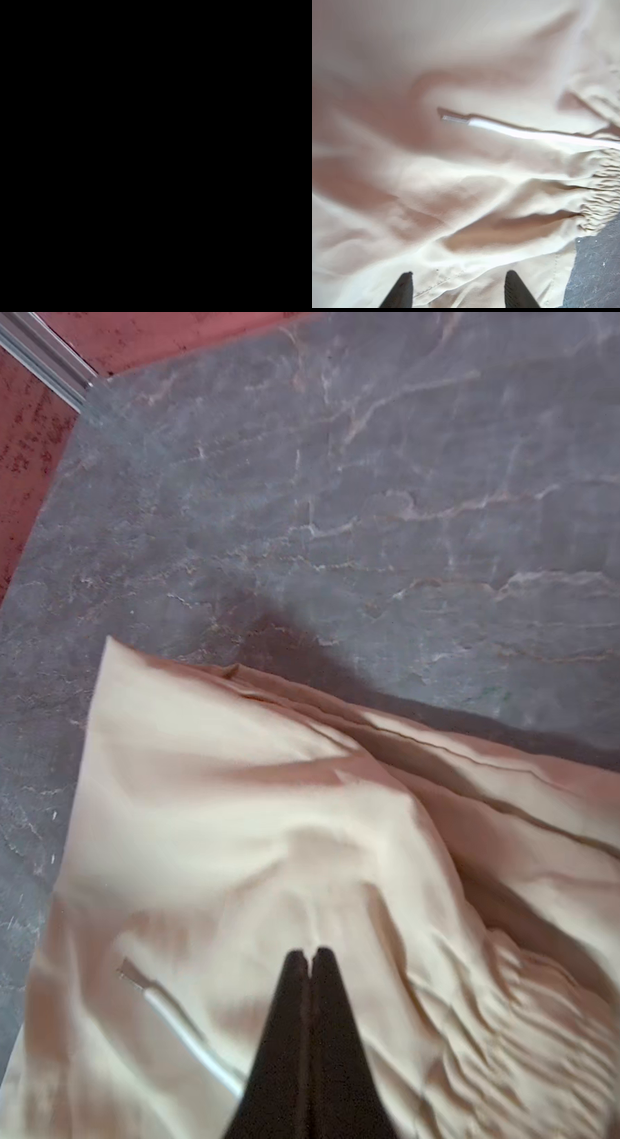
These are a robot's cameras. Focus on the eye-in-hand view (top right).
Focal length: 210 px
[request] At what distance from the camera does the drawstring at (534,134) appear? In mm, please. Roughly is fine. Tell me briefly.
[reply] About 143 millimetres from the camera.
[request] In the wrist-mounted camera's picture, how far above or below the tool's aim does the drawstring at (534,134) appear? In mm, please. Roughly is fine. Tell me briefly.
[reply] 41 millimetres up in the wrist view.
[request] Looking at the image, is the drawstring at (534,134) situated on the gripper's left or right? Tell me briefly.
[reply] The drawstring at (534,134)? right.
